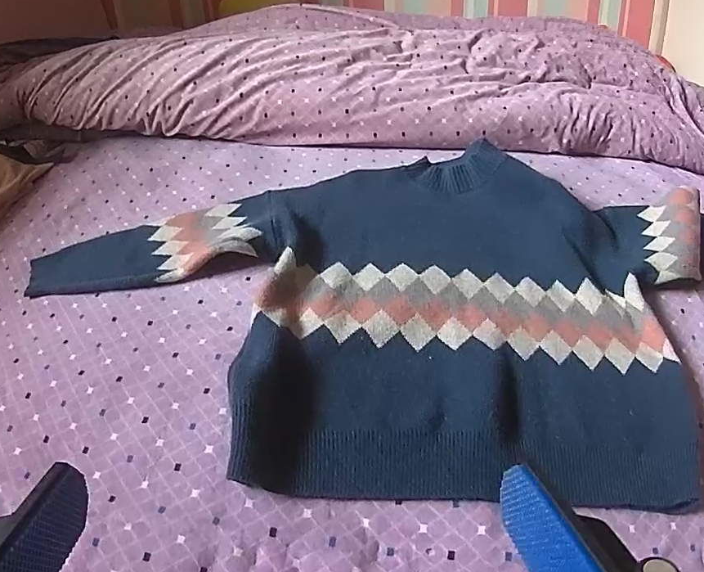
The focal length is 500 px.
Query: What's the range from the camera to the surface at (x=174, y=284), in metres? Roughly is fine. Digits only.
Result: 0.66
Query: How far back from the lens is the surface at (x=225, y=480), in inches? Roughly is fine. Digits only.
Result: 17
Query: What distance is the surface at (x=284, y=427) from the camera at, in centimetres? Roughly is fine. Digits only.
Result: 46
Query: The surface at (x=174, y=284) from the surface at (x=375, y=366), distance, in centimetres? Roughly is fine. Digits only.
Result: 30
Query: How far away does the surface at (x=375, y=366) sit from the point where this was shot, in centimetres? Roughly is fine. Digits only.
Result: 54
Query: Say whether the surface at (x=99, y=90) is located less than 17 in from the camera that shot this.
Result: No.
